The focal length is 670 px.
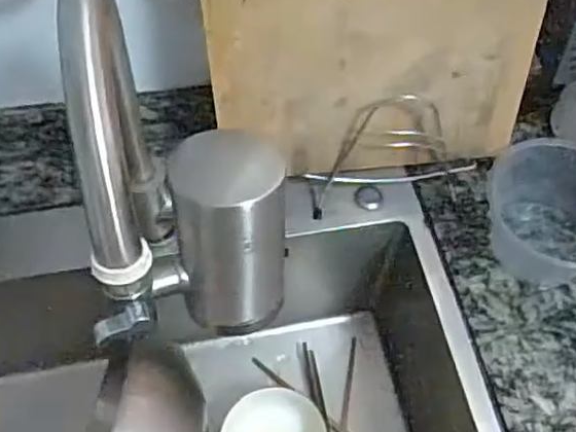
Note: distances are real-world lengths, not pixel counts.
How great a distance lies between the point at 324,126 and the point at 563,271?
26.6 centimetres

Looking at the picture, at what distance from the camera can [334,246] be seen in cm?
81.2

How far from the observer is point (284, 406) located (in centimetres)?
70.1

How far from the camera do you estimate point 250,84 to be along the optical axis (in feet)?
1.82

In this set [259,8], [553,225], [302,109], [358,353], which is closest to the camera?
[259,8]

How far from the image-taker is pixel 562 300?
2.021 feet

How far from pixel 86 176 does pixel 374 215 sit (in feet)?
1.35

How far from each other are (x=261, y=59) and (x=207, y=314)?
9.63 inches

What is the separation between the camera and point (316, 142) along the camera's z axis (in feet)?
1.98

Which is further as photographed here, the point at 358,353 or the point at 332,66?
the point at 358,353

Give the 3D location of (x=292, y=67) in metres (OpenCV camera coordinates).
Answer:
(0.004, -0.121, 0.544)

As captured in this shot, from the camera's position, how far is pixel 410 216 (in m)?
0.67

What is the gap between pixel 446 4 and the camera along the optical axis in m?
0.53

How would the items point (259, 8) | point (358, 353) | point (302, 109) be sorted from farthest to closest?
point (358, 353) → point (302, 109) → point (259, 8)

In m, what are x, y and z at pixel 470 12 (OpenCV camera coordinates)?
(0.148, -0.165, 0.532)

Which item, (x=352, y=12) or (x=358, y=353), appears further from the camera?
(x=358, y=353)

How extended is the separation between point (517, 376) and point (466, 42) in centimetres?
29.4

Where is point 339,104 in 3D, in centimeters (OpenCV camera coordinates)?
(4.5, -9.6, 57.2)

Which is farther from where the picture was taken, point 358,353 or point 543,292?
point 358,353

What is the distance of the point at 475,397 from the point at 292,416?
20.9 centimetres

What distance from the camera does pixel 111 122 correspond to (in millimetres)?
313

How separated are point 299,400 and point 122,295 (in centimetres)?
39.6

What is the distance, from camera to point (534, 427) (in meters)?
0.55
